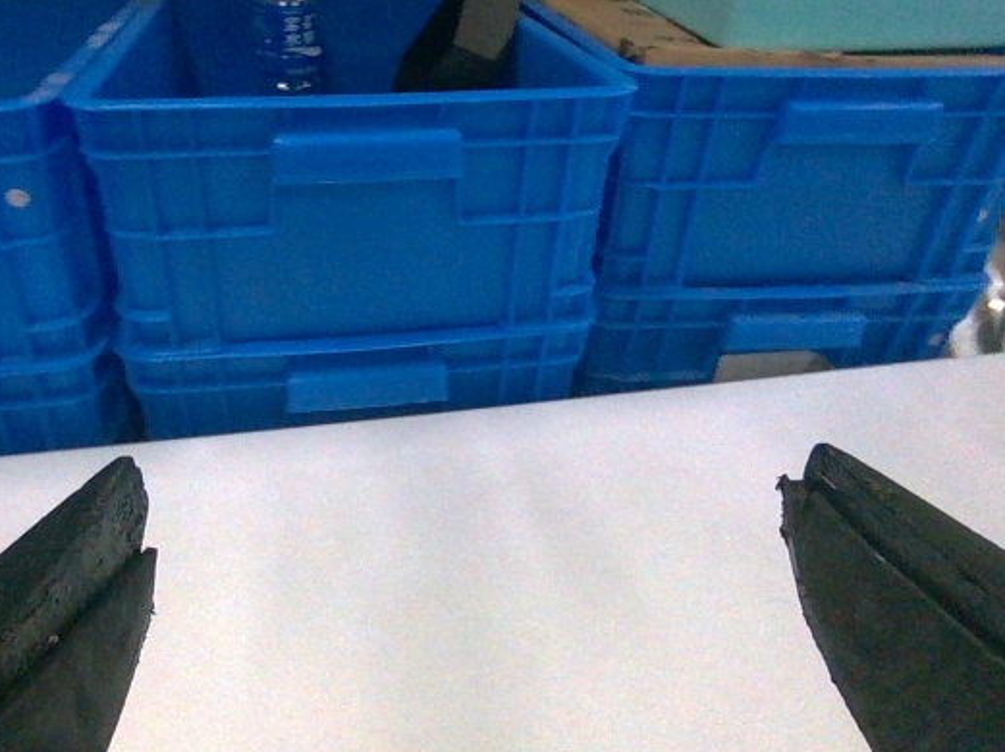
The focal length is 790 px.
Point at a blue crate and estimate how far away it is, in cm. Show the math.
Pixel: (363, 207)
Opposite edges: (97, 173), (618, 136)
Span in the image = sqrt((618 - 97)^2 + (173 - 136)^2) = 522 px
Actual span: about 29.4 cm
Depth = focal length * actual span / span in the image = 790 * 29.4 / 522 = 44.5 cm
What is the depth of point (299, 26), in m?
0.70
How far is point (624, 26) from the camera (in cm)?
62.5
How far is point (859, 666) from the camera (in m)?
0.09
